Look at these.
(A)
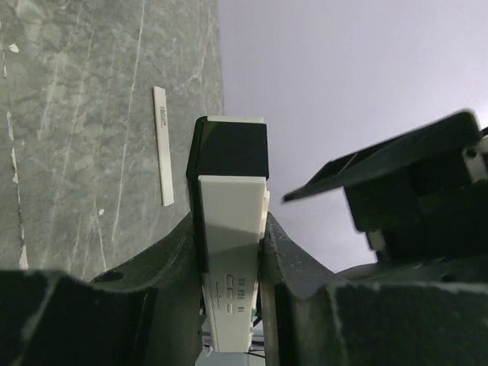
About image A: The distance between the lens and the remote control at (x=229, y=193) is 92 millimetres.
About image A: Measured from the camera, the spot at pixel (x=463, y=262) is 181 millimetres away.
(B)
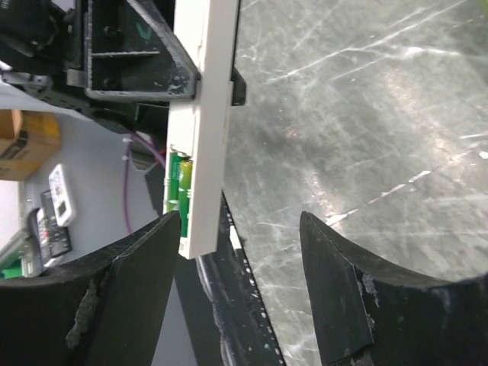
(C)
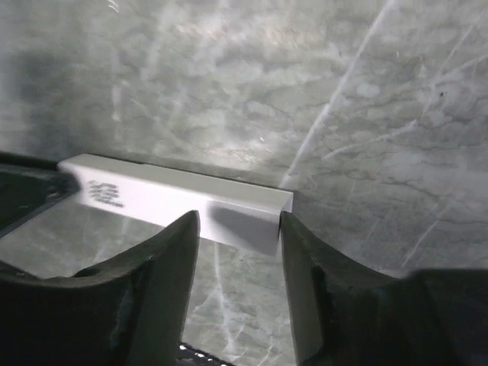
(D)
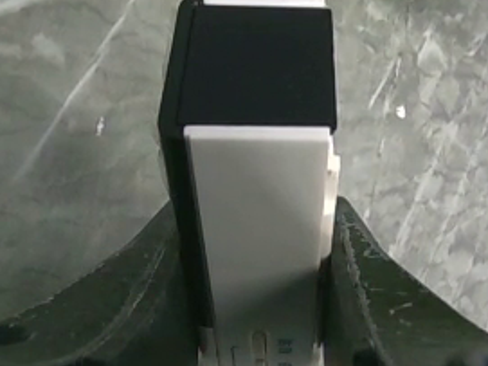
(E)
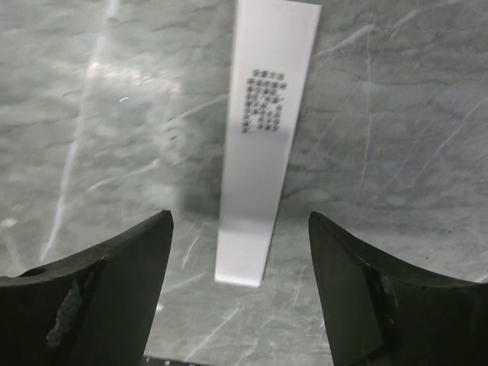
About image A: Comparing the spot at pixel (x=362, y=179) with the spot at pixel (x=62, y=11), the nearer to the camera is the spot at pixel (x=362, y=179).
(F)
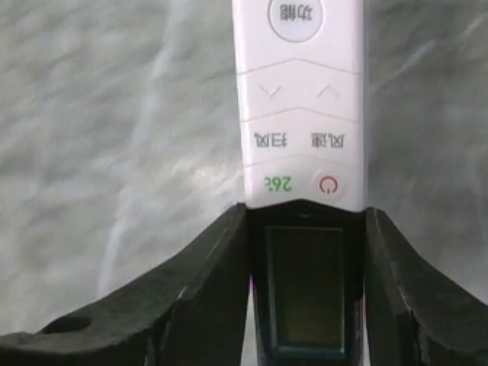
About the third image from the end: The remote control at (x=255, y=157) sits 92 millimetres from the camera.
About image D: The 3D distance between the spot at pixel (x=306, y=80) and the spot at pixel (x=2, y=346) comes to 48 millimetres.
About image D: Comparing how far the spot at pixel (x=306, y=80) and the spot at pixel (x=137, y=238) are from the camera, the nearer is the spot at pixel (x=306, y=80).
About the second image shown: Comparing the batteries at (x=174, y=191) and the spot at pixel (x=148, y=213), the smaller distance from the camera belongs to the batteries at (x=174, y=191).
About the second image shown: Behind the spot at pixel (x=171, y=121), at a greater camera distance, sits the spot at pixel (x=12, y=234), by 577 millimetres.
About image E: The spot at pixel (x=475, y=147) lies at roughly 129 millimetres from the camera.
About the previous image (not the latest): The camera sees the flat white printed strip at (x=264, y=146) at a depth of 135 millimetres.
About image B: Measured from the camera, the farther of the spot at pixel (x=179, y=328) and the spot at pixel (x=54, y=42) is the spot at pixel (x=179, y=328).
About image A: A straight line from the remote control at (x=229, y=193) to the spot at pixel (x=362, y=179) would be 130 millimetres long.
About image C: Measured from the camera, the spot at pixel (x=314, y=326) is 68 millimetres away.
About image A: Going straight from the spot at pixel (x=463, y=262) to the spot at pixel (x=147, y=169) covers 319 millimetres.
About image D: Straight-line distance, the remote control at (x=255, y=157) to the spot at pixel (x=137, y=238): 33 millimetres.
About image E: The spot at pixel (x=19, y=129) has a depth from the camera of 142 millimetres.
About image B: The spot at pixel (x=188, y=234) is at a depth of 167 millimetres.
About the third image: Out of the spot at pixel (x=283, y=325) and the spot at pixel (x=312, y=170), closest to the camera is the spot at pixel (x=312, y=170).
